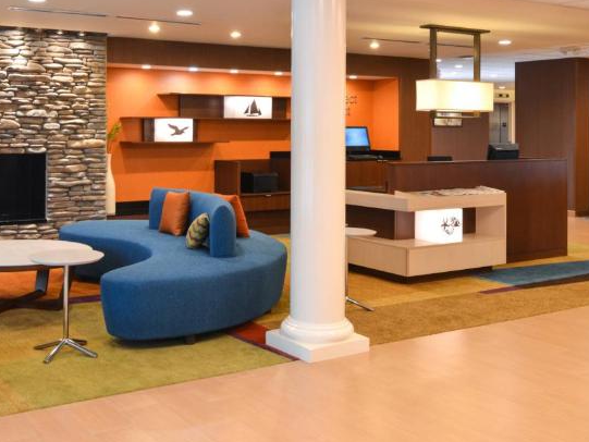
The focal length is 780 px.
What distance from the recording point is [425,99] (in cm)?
857

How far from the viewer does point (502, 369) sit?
16.1ft

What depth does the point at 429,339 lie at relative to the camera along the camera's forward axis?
559 centimetres

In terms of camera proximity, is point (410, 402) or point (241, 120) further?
point (241, 120)

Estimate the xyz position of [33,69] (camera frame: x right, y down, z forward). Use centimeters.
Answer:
(-291, -170, 845)

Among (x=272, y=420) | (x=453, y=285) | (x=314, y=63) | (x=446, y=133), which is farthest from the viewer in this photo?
(x=446, y=133)

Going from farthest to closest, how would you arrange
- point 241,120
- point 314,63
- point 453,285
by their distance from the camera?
1. point 241,120
2. point 453,285
3. point 314,63

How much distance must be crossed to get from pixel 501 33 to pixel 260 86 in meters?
3.44

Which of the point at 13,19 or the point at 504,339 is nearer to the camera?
the point at 504,339

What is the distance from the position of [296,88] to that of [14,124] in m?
4.55

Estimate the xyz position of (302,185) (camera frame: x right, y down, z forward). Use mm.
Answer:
(44, -230, 5113)

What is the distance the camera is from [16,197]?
8929mm

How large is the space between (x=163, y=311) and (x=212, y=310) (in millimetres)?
388

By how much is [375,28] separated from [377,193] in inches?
86.3

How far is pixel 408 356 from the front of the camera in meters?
5.13

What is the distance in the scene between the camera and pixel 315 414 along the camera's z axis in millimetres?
4020

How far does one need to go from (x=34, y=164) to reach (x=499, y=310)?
215 inches

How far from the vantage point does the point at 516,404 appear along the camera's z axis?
14.1 ft

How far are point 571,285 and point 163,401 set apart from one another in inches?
189

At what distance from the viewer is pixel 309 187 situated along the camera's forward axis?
5.08 m

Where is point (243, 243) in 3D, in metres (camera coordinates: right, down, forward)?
(-0.42, 0.18, 6.41)

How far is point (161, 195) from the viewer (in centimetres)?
745

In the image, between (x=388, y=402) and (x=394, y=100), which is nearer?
(x=388, y=402)
